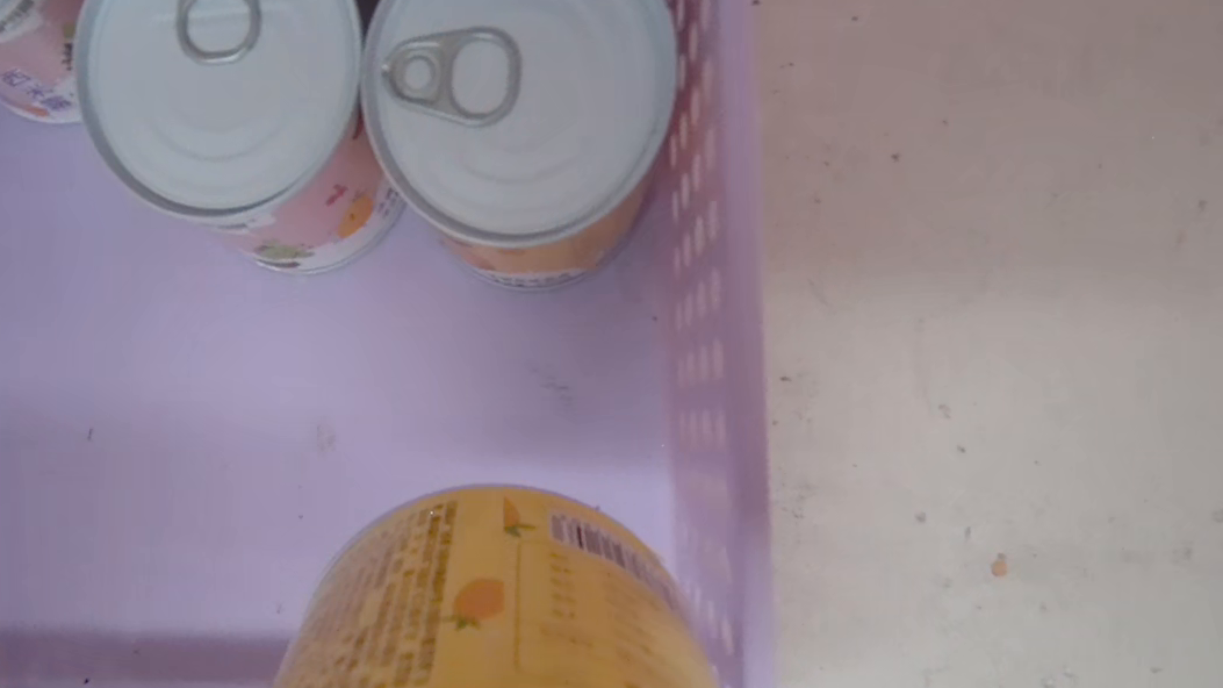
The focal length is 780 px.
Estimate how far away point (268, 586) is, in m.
0.260
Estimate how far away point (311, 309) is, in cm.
25.7
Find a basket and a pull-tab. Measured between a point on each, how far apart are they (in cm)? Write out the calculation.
Basket: at (48, 439), depth ≈ 26.7 cm
Pull-tab: at (419, 67), depth ≈ 19.3 cm
Gap across the image ≈ 16.0 cm
Depth gap = 26.7 - 19.3 = 7.4 cm
Distance = sqrt(gap across the image^2 + depth gap^2) = sqrt(16.0^2 + 7.4^2) = 17.6 cm
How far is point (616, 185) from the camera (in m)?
0.187
